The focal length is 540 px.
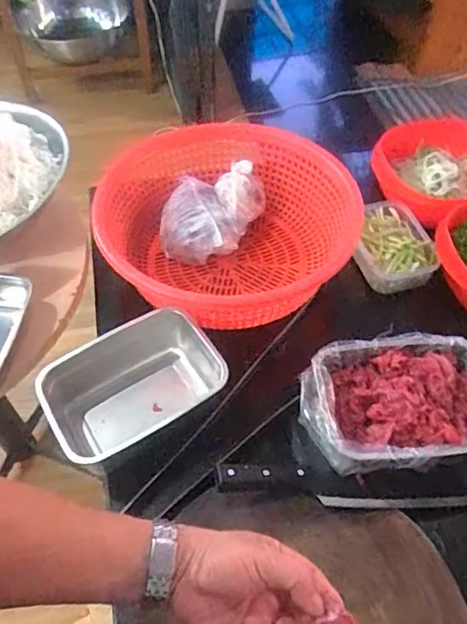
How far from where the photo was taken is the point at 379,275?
81.5 centimetres

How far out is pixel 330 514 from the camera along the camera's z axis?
0.606 meters

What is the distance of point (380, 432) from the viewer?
2.092ft

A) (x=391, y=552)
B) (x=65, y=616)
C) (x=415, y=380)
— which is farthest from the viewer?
(x=65, y=616)

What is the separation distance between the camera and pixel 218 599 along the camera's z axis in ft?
1.443

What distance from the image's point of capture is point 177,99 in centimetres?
214.3

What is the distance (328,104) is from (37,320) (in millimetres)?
1816

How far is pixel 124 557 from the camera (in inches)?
16.60

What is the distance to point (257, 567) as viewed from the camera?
0.429m

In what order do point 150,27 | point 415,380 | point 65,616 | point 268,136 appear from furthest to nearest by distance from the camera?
point 150,27 > point 65,616 > point 268,136 > point 415,380

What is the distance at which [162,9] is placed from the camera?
6.344 ft

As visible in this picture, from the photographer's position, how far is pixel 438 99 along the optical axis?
2.202 m

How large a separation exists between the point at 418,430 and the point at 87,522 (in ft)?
1.279

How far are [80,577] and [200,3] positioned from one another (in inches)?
77.50

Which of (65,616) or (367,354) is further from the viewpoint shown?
(65,616)

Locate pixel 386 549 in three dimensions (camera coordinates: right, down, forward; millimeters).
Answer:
(158, 245, 581)

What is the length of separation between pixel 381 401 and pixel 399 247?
27.4cm

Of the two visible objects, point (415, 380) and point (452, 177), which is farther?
point (452, 177)

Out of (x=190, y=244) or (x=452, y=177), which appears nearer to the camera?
(x=190, y=244)

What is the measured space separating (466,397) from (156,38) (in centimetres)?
190.5

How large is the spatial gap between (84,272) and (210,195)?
0.794ft

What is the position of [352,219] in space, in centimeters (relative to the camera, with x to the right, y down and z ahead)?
(16.4, -12.8, 74.0)

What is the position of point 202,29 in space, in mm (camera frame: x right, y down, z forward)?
(-115, -1057, 1954)
